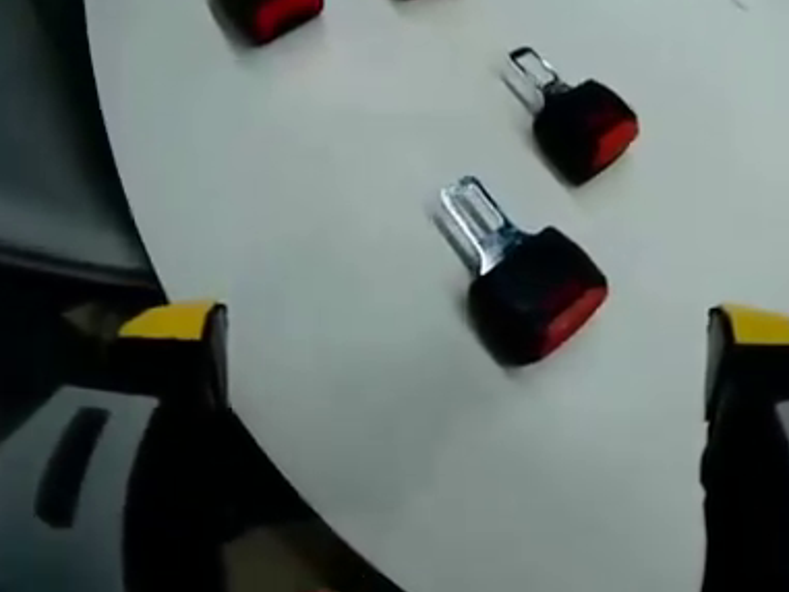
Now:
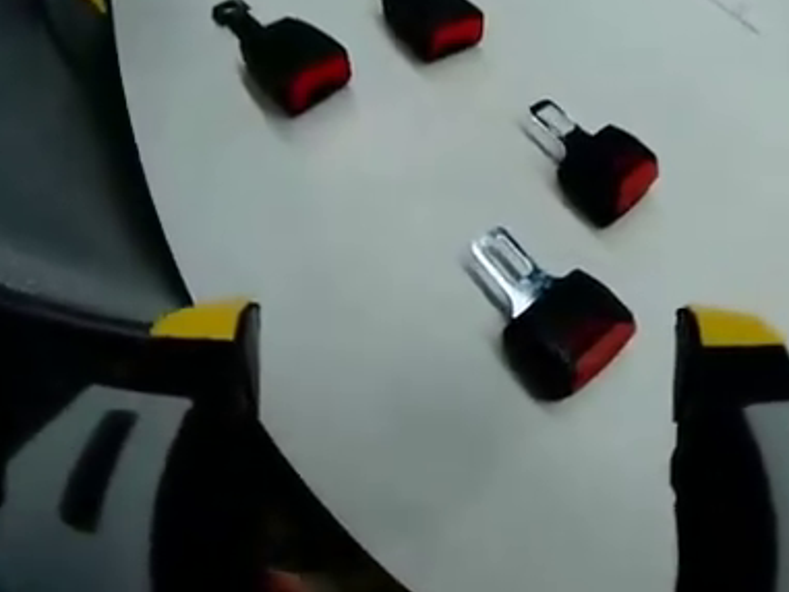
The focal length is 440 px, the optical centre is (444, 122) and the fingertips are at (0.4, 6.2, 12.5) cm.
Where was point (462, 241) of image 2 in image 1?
[431, 188]
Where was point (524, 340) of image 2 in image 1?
[491, 299]
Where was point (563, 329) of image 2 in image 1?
[534, 290]
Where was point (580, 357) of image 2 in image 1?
[551, 320]
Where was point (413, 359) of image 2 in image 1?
[374, 313]
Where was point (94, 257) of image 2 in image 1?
[42, 193]
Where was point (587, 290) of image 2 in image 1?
[560, 250]
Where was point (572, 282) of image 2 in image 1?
[545, 240]
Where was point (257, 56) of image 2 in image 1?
out of view
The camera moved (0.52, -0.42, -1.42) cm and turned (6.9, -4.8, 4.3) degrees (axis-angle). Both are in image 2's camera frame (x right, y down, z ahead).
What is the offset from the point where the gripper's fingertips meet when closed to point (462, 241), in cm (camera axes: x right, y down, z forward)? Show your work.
Same point in image 1: (431, 188)
Lens distortion: small
Corrected for the turn = (431, 188) rotated by (-6.9, 4.8, -4.3) degrees = (475, 243)
Shift in x = 475 - 462 = 13 px
Pixels from centre = 475 - 444 = 31 px
Depth = (focal length * move right - pixels from centre * move ahead) / shift = (440 * 0.52 - 31 * (-1.42)) / 13 = (228.8 - (-44.02)) / 13 = 272.82 / 13 = 21.0 cm
Right of the camera = (x - centre x) * depth / focal length = (462 - 444) * 21.0 / 440 = 0.9 cm
Down from the camera = (y - centre y) * depth / focal length = (241 - 122) * 21.0 / 440 = 5.7 cm
Offset = (right, down, depth) - fingertips = (0.9, 5.7, 21.0) - (0.4, 6.2, 12.5) = (0.5, -0.5, 8.5) cm
Would the fingertips close on that exact spot? no
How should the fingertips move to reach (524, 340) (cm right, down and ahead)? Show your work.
Same point in image 1: (491, 299)
Lens distortion: too large to triangulate
Depth by eye ≈ 16.9 cm
Right of the camera ≈ 3.4 cm
Down from the camera ≈ 9.3 cm
Offset = (right, down, depth) - fingertips = (3.4, 9.3, 16.9) - (0.4, 6.2, 12.5) = (3.0, 3.1, 4.4) cm
Would the fingertips close on that exact spot? no
